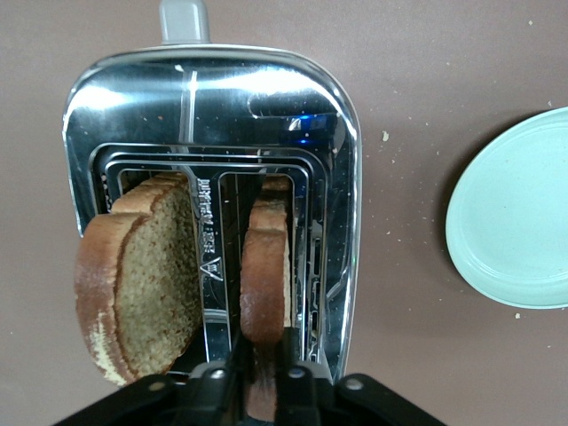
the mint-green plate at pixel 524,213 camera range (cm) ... 33.1
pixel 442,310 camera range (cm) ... 38.8
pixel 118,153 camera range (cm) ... 16.7
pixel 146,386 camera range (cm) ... 10.8
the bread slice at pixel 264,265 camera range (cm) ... 14.1
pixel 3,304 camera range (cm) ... 45.3
